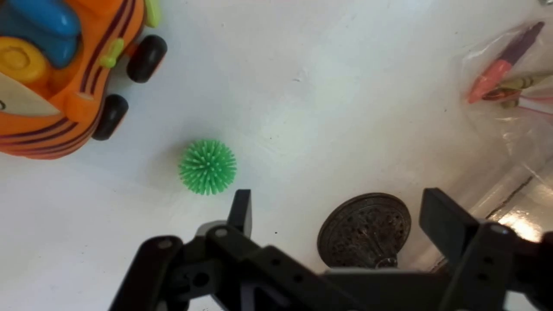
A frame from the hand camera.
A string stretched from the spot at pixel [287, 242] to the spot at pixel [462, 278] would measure 208 millimeters.
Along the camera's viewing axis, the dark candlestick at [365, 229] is 286 millimeters out.
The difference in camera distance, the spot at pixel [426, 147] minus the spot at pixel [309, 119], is 36 millimeters.
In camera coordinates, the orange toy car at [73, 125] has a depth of 145 millimeters.
